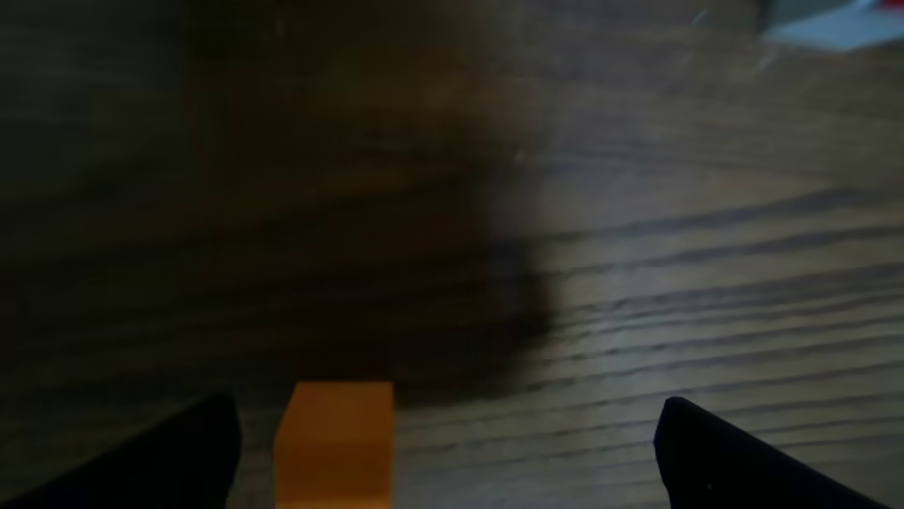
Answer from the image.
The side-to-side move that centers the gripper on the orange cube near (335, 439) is 2.3 cm to the left.
